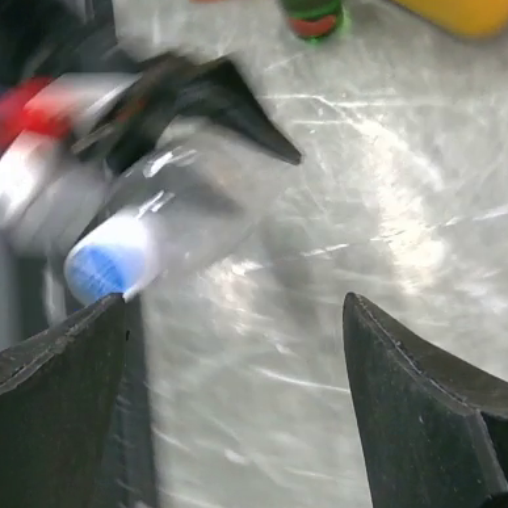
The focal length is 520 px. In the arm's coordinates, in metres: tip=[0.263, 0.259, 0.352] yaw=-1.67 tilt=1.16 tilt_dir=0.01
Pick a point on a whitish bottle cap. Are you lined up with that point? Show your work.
Whitish bottle cap: pixel (114, 259)
Spot straight below the gripper: (346, 358)
Gap right in the picture ≈ -0.061 m
Gap up in the picture ≈ 0.026 m
Picture right, in the arm's axes = (cos(yaw), sin(yaw)) = (cos(-1.67), sin(-1.67)) = (-0.099, -0.995)
Picture up, in the arm's axes = (-sin(yaw), cos(yaw)) = (0.995, -0.099)
Move = gap right × picture right + gap up × picture up = -0.061 × (-0.099, -0.995) + 0.026 × (0.995, -0.099) = (0.032, 0.058) m
Target = tip + move = (0.263, 0.259) + (0.032, 0.058) = (0.295, 0.317) m
Length of the move = √(0.032² + 0.058²) = 0.066 m
Lined up (within 0.02 m)? 0.066 ≥ 0.02, so no
